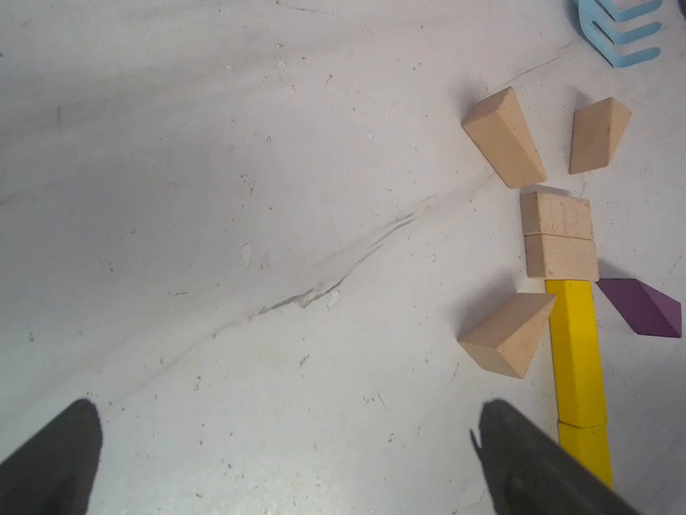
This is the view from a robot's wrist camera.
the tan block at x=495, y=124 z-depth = 26.0 cm.
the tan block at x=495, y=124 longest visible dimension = 6.6 cm.
